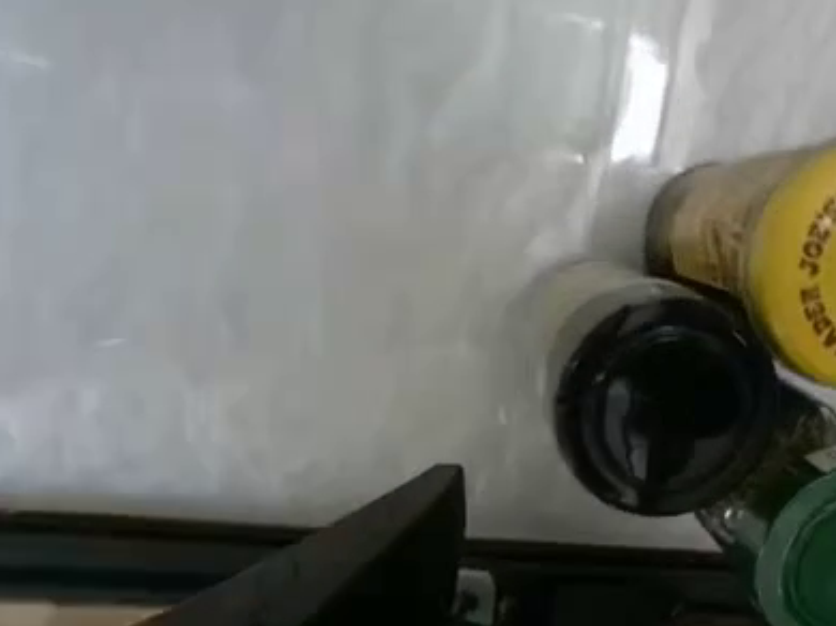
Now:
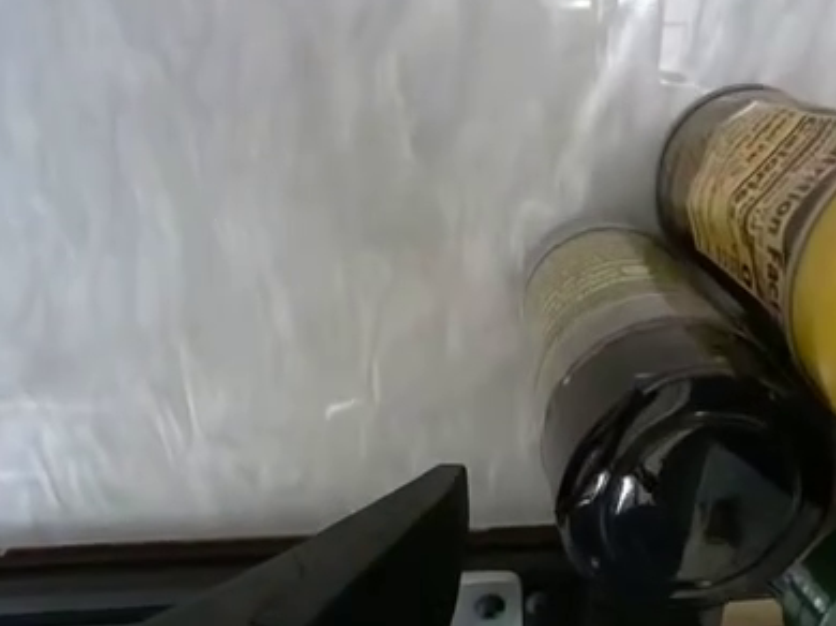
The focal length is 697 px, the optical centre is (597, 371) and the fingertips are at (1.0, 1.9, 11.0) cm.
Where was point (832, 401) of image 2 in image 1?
[778, 341]
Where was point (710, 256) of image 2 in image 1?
[687, 273]
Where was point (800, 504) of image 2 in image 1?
[752, 412]
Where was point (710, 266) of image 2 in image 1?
[687, 281]
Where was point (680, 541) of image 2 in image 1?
[650, 440]
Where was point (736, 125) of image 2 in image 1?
[711, 175]
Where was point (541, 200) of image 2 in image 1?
[547, 241]
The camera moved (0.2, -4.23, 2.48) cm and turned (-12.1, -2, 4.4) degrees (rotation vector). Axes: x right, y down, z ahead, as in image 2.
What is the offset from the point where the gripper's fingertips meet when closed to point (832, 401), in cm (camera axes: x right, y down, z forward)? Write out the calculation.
Same point in image 1: (778, 341)
Lens distortion: small
With the camera's turn undone = (778, 341) rotated by (12.1, 2, -4.4) degrees = (802, 173)
Parallax in y = 173 − 401 = -228 px
Pixels from centre = 173 − 371 = -198 px
Depth = (focal length × move down − pixels from centre × move ahead) / parallax = (697 × (-4.23) − (-198) × 2.48) / (-228) = (-2948.31 − (-491.04)) / (-228) = -2457.27 / (-228) = 10.8 cm
Right of the camera = (x − centre x) × depth / focal length = (832 − 597) × 10.8 / 697 = 3.6 cm
Down from the camera = (y − centre y) × depth / focal length = (401 − 371) × 10.8 / 697 = 0.5 cm
From the fingertips = (right, down, depth) − fingertips = (3.6, 0.5, 10.8) − (1.0, 1.9, 11.0) = (2.6, -1.4, -0.2) cm
Between the fingers? maybe
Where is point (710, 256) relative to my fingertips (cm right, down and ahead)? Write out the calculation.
Same point in image 1: (687, 273)
Lens distortion: small
With the camera's turn undone = (687, 273) rotated by (12.1, 2, -4.4) degrees = (703, 107)
Parallax in y = 107 − 256 = -149 px
Pixels from centre = 107 − 371 = -264 px
Depth = (focal length × move down − pixels from centre × move ahead) / parallax = (697 × (-4.23) − (-264) × 2.48) / (-149) = (-2948.31 − (-654.72)) / (-149) = -2293.59 / (-149) = 15.4 cm
Right of the camera = (x − centre x) × depth / focal length = (710 − 597) × 15.4 / 697 = 2.5 cm
Down from the camera = (y − centre y) × depth / focal length = (256 − 371) × 15.4 / 697 = -2.5 cm
From the fingertips = (right, down, depth) − fingertips = (2.5, -2.5, 15.4) − (1.0, 1.9, 11.0) = (1.5, -4.4, 4.4) cm
Between the fingers? no
